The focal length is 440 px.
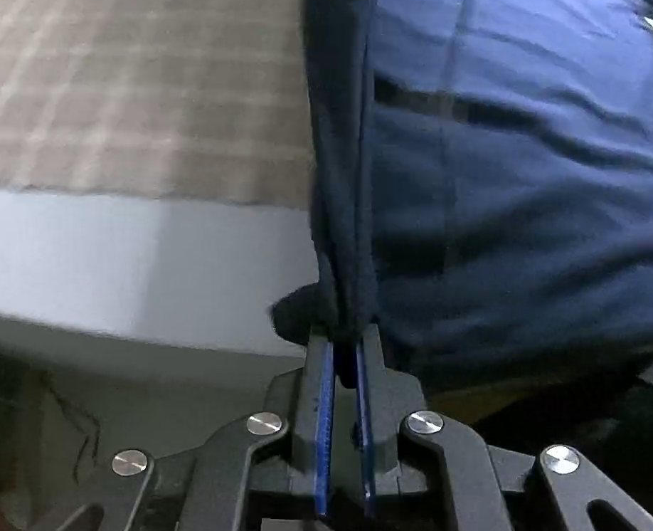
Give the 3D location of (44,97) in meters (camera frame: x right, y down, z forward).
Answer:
(-0.205, -0.113, 0.253)

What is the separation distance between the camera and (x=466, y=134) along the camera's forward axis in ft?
0.92

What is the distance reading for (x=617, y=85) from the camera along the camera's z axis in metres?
0.34

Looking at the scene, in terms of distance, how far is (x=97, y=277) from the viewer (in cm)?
22.6

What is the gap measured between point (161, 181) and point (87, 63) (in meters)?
0.13

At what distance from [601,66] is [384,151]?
274 millimetres

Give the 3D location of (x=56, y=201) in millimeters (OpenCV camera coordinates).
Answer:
(-167, -35, 234)

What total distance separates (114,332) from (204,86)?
17.0cm

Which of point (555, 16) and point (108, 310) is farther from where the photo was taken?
point (555, 16)

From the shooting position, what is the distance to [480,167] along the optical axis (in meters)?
0.27

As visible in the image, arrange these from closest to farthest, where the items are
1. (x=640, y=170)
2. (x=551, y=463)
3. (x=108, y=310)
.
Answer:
(x=551, y=463)
(x=108, y=310)
(x=640, y=170)

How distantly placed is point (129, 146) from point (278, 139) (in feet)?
0.32

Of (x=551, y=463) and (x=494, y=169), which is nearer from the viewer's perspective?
(x=551, y=463)

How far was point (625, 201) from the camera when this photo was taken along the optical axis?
0.28 m

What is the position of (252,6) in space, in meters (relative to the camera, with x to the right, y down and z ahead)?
(-0.062, -0.205, 0.305)

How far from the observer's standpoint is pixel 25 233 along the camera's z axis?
225mm

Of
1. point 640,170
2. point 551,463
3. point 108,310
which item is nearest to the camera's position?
point 551,463

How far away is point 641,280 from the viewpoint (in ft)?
0.88

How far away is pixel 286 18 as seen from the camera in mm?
305

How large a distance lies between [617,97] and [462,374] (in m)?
0.31

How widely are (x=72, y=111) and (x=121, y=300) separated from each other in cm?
14.0

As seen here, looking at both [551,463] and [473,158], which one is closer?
[551,463]

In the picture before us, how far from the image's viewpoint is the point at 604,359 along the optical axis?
25.2 centimetres
